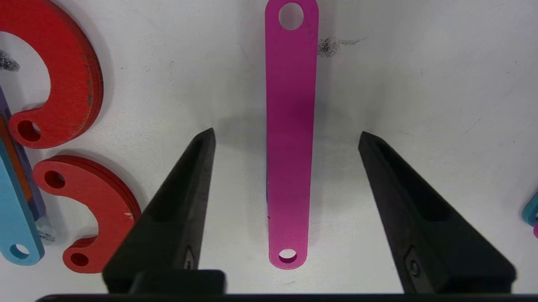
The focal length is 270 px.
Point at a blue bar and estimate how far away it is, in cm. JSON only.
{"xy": [14, 209], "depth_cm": 13.2}
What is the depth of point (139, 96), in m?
0.12
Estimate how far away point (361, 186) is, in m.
0.14
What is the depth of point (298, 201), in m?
0.13
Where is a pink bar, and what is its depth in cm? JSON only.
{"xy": [290, 138], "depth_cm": 11.6}
